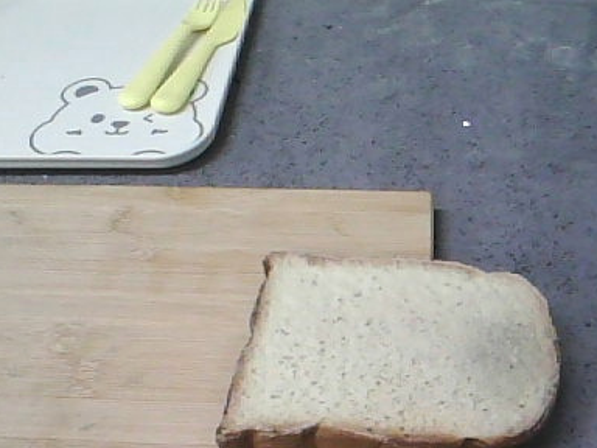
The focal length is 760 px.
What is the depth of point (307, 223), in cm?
42.2
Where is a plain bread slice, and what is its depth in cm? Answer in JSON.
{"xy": [392, 360], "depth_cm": 33.4}
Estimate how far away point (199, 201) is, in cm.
43.9
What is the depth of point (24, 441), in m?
0.337
